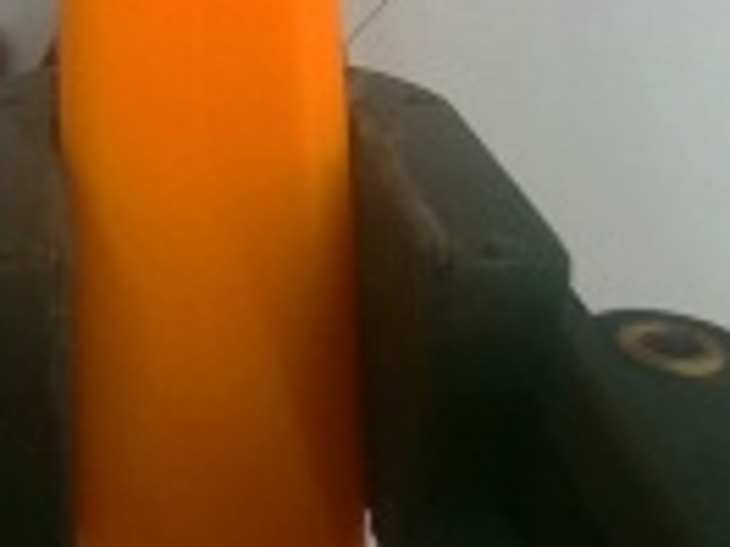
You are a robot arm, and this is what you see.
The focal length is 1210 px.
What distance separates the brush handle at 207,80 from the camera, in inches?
3.1 in
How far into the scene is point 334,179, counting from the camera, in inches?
3.3 in
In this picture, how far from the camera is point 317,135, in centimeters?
8.3 cm
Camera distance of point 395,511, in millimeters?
84 mm
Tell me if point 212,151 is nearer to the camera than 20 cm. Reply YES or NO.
YES
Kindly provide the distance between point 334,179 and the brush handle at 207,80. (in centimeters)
1.2 cm
